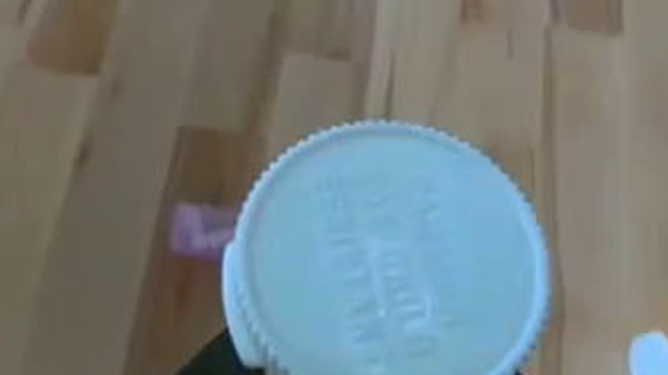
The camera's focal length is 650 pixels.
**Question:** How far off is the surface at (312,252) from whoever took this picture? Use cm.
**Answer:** It's 6.9 cm away.

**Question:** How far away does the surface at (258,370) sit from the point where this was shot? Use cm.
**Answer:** Roughly 8.0 cm from the viewpoint.

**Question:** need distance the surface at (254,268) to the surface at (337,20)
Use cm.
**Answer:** Just about 29.3 cm.

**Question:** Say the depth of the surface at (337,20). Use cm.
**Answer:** Approximately 34.5 cm.

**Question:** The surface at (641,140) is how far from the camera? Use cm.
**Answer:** It's roughly 33.7 cm from the lens.

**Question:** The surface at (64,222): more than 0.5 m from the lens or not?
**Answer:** No

